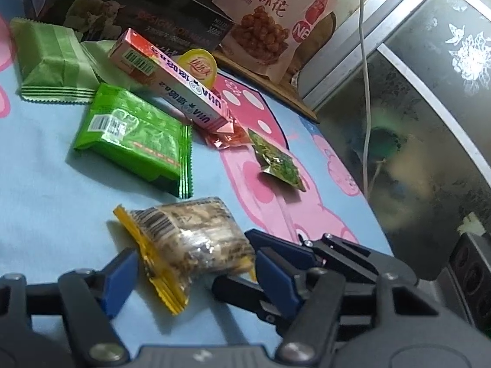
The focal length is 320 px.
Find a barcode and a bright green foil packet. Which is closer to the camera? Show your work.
Barcode: at (134, 57), depth ≈ 22.6 cm
Bright green foil packet: at (123, 128), depth ≈ 19.3 cm
Depths: 19.3 < 22.6
Closer to the camera: bright green foil packet
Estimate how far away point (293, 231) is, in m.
0.289
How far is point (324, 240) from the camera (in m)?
0.231
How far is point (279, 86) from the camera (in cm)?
61.6
